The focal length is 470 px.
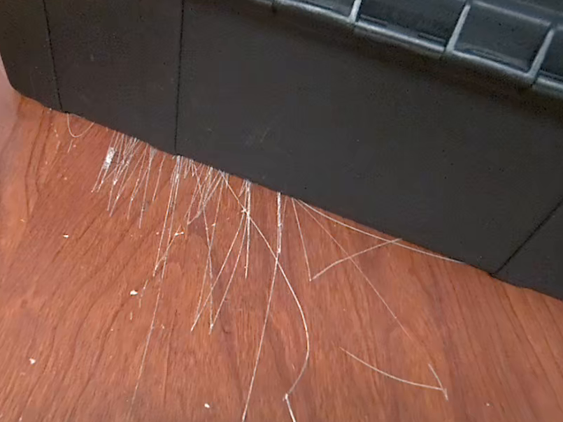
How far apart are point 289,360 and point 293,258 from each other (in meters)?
0.047

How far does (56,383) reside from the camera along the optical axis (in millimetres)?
154

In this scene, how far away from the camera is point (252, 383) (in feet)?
0.555

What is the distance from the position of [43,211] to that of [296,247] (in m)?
0.115

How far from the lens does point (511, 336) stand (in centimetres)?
21.0

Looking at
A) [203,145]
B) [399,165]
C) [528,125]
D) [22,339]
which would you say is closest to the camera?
[22,339]

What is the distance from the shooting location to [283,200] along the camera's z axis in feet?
0.766

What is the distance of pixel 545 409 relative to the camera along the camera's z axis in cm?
19.0

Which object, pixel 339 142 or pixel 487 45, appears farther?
pixel 339 142

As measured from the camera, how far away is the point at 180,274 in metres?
0.194

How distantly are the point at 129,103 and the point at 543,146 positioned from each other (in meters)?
0.177

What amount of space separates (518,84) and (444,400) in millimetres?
107

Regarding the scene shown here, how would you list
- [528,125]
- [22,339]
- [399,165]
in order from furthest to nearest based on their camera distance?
[399,165] > [528,125] > [22,339]

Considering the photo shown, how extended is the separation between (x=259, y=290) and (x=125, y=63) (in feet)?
0.377

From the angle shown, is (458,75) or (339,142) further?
(339,142)

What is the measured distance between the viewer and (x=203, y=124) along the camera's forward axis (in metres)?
0.226

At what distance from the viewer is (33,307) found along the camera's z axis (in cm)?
17.0

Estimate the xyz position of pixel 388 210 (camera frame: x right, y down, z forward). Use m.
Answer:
(0.048, 0.001, 0.228)

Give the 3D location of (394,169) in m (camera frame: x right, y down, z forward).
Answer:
(0.047, -0.016, 0.213)

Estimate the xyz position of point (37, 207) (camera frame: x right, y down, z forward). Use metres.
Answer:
(-0.111, -0.001, 0.201)

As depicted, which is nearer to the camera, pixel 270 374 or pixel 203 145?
pixel 270 374

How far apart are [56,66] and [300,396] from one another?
0.187m

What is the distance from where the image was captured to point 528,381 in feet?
0.644
